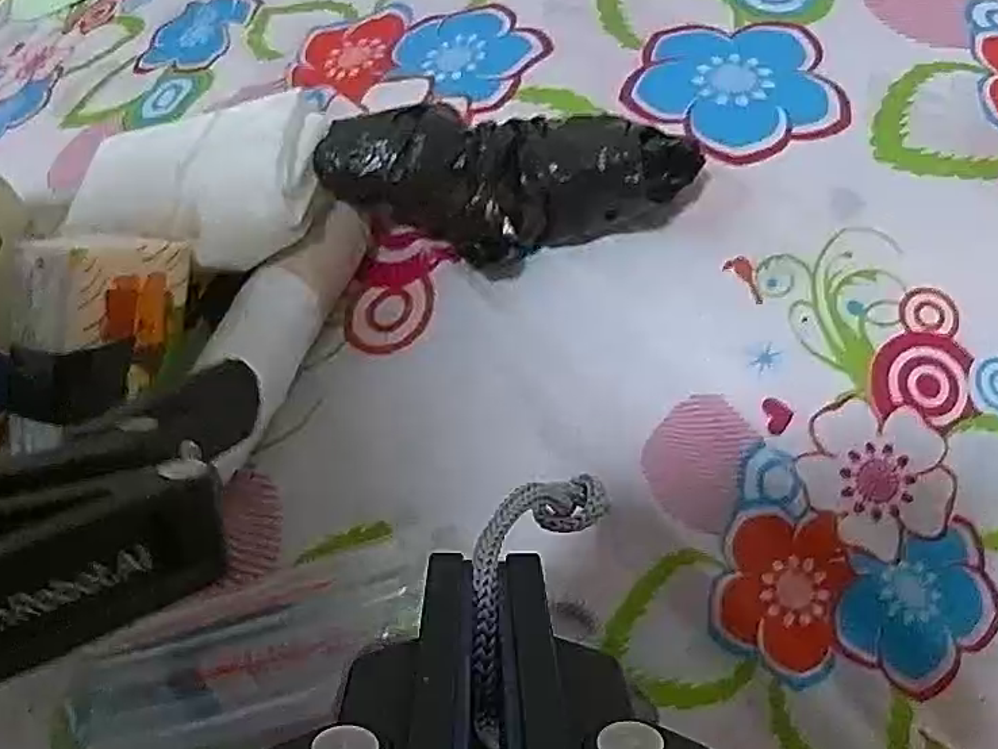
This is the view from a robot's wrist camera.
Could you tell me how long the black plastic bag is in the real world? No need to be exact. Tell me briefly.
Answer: Lengthwise, the black plastic bag comes in at around 10 centimeters.
